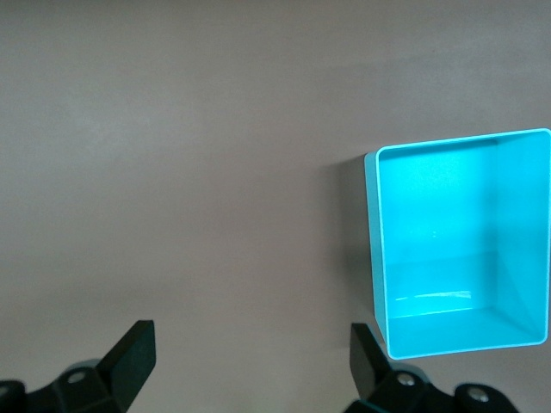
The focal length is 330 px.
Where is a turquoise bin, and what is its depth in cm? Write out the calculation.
Location: (458, 206)
Opposite edges: (457, 139), (471, 350)
Span in the image = sqrt((471 - 457)^2 + (350 - 139)^2) = 211 px
True span: about 33.3 cm
Depth = focal length * true span / span in the image = 330 * 33.3 / 211 = 52.1 cm
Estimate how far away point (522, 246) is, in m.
0.541
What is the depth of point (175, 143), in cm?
54.4
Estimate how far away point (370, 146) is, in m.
0.547
